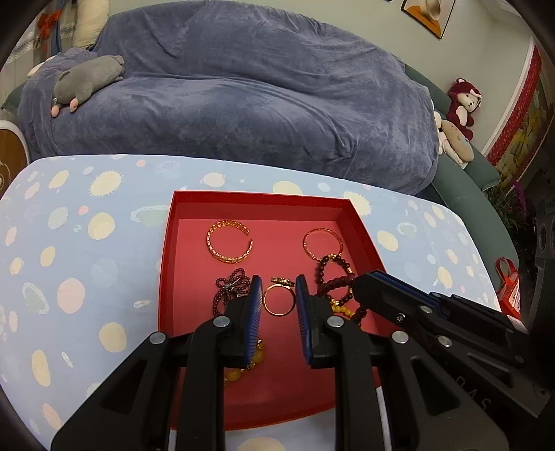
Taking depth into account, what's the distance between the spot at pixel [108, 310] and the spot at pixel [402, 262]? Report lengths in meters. I get 0.423 m.
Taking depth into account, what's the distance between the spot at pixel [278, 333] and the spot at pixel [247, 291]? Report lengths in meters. I get 0.056 m.
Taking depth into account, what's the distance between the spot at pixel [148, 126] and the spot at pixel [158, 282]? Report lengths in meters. I get 0.661 m.
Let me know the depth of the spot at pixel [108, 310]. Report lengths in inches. Its depth is about 6.4 in.
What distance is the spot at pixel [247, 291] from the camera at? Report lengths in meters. Close to 0.217 m.
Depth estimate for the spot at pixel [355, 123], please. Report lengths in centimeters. 83.9 cm, roughly.
